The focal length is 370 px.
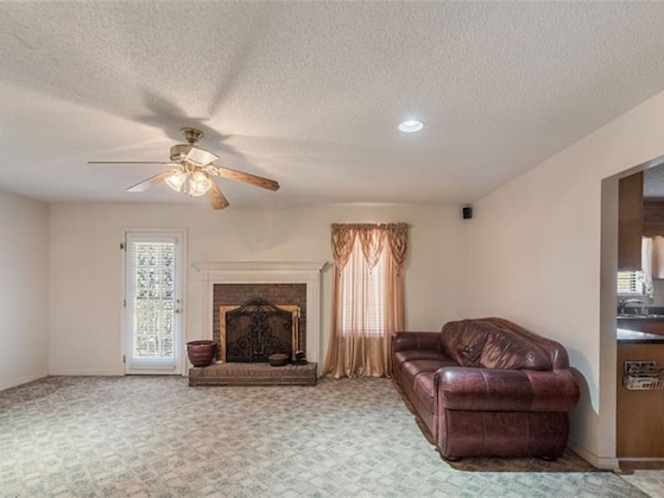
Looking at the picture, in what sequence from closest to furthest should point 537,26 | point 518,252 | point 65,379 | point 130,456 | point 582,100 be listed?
1. point 537,26
2. point 582,100
3. point 130,456
4. point 518,252
5. point 65,379

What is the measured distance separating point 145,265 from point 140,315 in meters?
0.73

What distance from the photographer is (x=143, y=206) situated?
5415mm

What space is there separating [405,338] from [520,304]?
1492 mm

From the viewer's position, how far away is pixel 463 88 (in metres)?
1.99

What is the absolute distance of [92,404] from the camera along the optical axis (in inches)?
160

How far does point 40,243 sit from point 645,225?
8531mm

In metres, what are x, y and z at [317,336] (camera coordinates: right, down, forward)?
(-0.20, 1.26, 5.27)

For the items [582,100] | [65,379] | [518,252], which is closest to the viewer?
[582,100]

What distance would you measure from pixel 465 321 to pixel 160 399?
368cm

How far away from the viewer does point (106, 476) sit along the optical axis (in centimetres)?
263

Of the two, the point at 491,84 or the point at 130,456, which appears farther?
the point at 130,456

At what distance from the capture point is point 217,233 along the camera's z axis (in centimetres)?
544

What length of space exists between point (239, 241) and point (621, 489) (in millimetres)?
4793

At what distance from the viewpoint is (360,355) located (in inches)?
207

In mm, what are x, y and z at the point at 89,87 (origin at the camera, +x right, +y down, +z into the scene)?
(-1316, -878, 2004)

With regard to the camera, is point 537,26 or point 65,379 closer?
point 537,26

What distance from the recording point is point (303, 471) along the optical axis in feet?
8.86

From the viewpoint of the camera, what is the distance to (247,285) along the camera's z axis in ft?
17.4

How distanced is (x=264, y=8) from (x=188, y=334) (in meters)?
4.85

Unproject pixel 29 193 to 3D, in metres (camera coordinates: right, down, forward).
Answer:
(-3.84, -0.71, 4.68)

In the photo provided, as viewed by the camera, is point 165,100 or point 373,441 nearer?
point 165,100

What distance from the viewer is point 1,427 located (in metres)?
3.45
